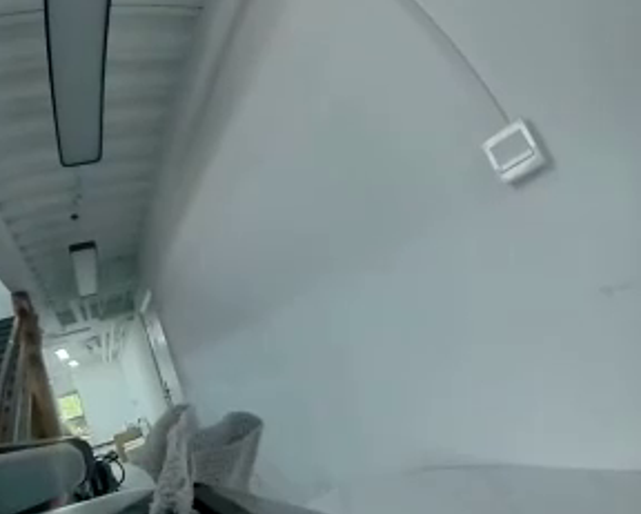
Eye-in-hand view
**camera to pixel [38, 67] distance pls
Roughly is fine. Tell me briefly.**
About 38 in from the camera.

**What distance separates pixel [417, 179] from the camera? Roughly is fine. Answer in a sentence.**
I'd estimate 33 in.

**Is pixel [132, 210] set back farther from the camera than pixel [410, 339]?**
Yes

**I want to know how far pixel [210, 221] is from the camera. Roughly is fine. Answer in a sentence.**
The depth is 67 in.

**What's the depth of pixel [10, 408] in this frame? Roughly is fine. Tell me briefly.**
Approximately 39 in.

**depth from camera for pixel [32, 201]
Roughly is fine. Answer in a sentence.**
I'd estimate 60 in.

